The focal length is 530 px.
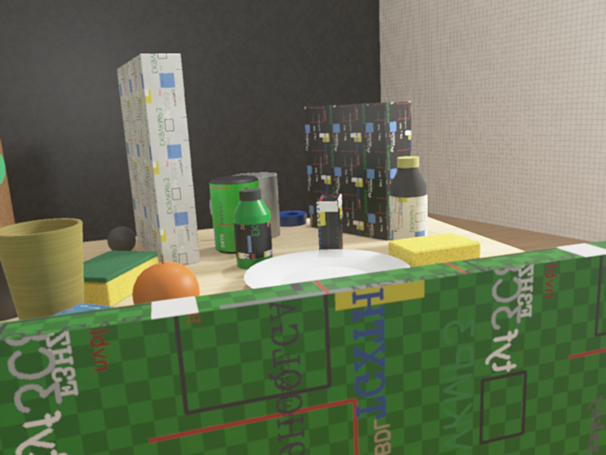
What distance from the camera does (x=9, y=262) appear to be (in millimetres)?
471

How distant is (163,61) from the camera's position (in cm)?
68.2

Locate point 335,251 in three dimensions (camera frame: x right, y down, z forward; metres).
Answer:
(0.044, 0.032, 0.714)

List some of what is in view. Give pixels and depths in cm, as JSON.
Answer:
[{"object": "cup", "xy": [43, 265], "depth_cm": 47.3}, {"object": "ball", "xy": [121, 239], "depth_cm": 79.8}, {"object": "bottle", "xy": [408, 201], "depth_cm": 73.0}]

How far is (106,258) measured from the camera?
2.149 feet

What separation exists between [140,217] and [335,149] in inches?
13.14

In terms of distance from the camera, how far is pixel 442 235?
70.1 cm

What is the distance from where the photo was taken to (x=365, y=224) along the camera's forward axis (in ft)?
2.763

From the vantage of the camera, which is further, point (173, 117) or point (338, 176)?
point (338, 176)

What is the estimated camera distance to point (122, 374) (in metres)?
0.202

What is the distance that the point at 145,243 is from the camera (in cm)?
84.0

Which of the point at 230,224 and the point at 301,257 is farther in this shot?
the point at 230,224

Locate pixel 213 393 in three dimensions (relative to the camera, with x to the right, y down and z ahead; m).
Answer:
(-0.037, 0.068, 0.214)

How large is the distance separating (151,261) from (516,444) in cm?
50.4

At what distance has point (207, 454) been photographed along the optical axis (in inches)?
8.60

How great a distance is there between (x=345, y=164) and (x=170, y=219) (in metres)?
0.297

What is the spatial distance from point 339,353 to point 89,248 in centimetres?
74.3

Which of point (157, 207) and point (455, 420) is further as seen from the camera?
point (157, 207)
